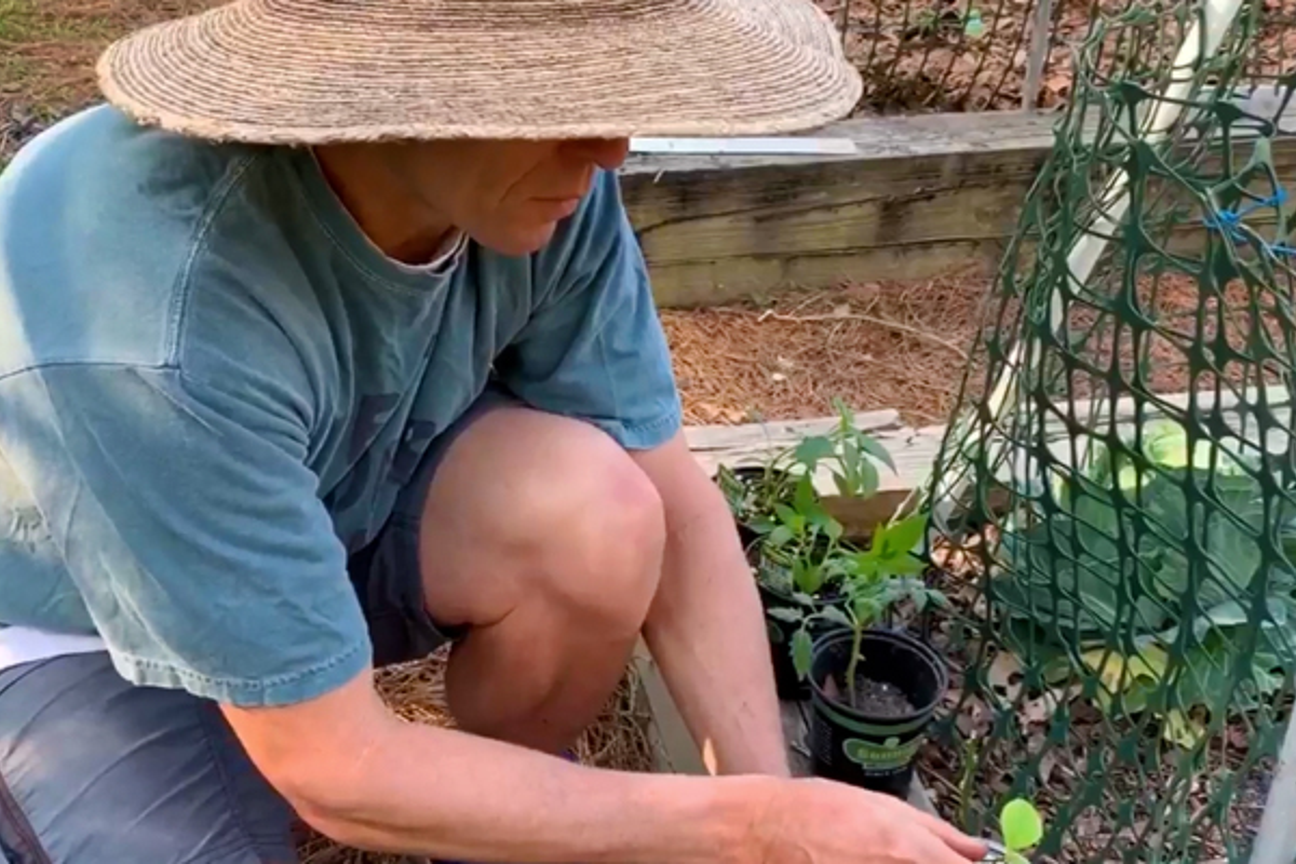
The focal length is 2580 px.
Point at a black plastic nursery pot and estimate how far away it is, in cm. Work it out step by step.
Position in the image: (862, 726)
Edges: (858, 785), (888, 631)
Size in pixels = √((888 − 858)² + (785 − 631)²) = 157 px
Physical size ≈ 11.6 cm
Distance = focal length × physical size ÷ size in pixels = 2580 × 11.6 ÷ 157 = 190.6 cm
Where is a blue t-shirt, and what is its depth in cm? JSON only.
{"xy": [210, 405], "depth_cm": 142.4}
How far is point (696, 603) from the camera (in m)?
1.837
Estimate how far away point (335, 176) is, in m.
1.497
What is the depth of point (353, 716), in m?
1.511
